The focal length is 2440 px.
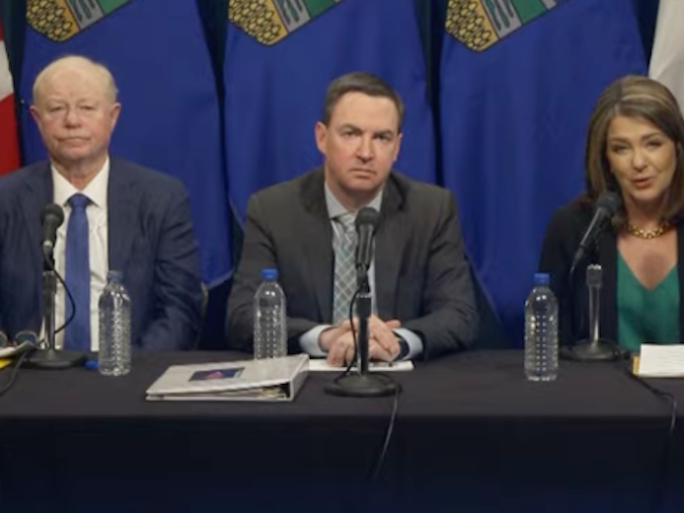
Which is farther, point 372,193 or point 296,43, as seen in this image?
point 296,43

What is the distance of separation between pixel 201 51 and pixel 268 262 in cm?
159

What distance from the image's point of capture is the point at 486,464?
462 cm

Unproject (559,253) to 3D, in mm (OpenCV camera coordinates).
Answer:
(606, -10, 6792)

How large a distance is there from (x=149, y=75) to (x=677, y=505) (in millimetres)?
3667

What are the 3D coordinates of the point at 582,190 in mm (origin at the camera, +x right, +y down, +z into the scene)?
(790, -215, 7978)

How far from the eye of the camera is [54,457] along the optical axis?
4619 millimetres

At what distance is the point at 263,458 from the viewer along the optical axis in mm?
4616

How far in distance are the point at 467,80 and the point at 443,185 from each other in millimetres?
385

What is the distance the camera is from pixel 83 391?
4974 mm

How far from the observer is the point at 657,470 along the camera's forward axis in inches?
181

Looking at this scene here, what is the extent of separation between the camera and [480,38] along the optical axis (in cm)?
797

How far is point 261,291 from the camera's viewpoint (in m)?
6.12

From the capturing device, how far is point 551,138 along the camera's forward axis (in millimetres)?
7990

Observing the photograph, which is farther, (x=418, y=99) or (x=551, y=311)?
(x=418, y=99)

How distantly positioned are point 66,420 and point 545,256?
8.57ft

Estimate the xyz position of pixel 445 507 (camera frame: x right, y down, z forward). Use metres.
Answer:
(0.20, 0.48, 4.65)

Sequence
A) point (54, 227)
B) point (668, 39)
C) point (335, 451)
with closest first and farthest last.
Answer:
1. point (335, 451)
2. point (54, 227)
3. point (668, 39)

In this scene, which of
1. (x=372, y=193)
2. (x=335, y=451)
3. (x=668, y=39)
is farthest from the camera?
(x=668, y=39)

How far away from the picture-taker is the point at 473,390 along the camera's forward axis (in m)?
4.98

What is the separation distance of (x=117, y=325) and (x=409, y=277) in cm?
123

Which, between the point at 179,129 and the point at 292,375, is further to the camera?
the point at 179,129

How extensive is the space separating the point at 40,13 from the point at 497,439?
371 cm
